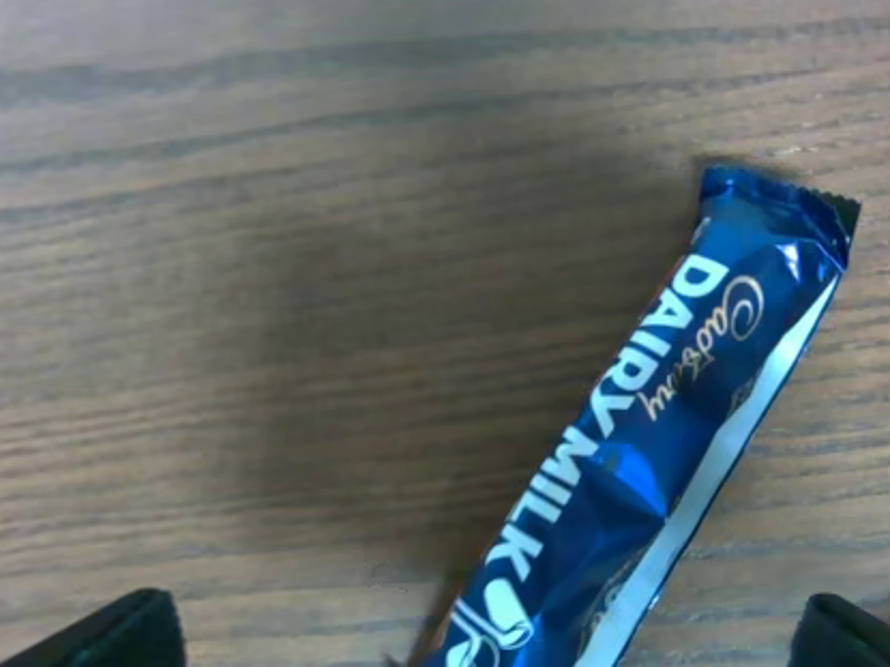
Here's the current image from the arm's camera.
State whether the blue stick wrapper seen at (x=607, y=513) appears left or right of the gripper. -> right
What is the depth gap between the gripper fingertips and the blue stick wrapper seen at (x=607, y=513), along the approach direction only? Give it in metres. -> 0.038 m
